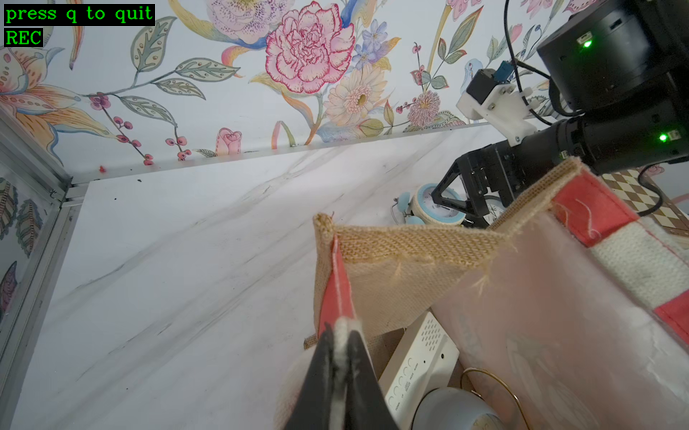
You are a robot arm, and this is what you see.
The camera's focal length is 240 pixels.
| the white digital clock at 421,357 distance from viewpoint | 24.9 centimetres |
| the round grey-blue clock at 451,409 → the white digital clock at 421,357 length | 4.5 centimetres |
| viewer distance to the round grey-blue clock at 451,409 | 21.2 centimetres |
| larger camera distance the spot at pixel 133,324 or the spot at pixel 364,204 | the spot at pixel 364,204 |
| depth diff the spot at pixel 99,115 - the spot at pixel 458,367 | 8.9 centimetres |
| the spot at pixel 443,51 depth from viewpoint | 49.3 centimetres |
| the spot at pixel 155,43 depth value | 32.6 centimetres |
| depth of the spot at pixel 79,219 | 34.5 centimetres |
